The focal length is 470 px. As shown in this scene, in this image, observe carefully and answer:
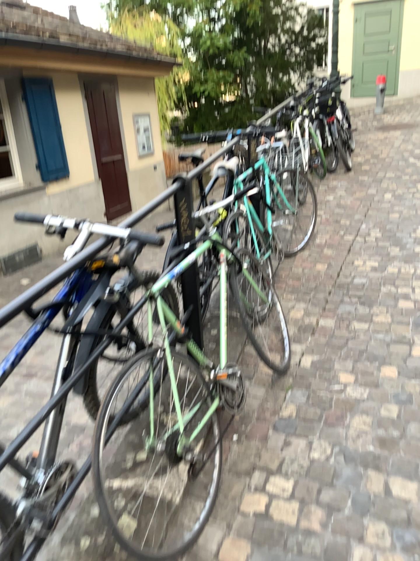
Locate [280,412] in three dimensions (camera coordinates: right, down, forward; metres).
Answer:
(0.32, 0.61, 2.13)

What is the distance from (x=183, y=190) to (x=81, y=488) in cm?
128

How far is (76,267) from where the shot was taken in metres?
1.47

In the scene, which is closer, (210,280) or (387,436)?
(387,436)

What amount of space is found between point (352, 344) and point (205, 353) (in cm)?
84

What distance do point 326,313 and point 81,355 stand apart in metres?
1.76

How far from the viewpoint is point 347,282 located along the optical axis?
10.6ft

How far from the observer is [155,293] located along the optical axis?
5.54ft

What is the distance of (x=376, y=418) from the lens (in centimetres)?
202

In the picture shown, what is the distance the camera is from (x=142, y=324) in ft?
6.08

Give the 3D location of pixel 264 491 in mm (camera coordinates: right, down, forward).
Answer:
(202, 795, 1748)

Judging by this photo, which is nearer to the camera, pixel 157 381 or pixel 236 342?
pixel 157 381

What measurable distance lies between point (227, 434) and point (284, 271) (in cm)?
170

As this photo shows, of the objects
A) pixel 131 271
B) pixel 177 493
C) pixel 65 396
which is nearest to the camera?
pixel 65 396

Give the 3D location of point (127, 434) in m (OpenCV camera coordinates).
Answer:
(-0.37, 0.69, 2.07)

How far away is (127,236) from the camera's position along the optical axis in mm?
1449

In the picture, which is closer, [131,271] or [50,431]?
[50,431]

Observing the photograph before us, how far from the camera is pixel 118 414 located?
169 centimetres

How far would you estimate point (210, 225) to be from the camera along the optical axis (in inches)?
91.4

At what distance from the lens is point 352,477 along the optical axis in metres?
1.75

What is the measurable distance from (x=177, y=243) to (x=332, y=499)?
3.90 feet

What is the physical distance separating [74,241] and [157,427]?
2.63 ft

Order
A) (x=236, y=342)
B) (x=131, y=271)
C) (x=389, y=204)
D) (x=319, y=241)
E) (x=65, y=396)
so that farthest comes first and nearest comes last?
(x=389, y=204) > (x=319, y=241) > (x=236, y=342) > (x=131, y=271) > (x=65, y=396)
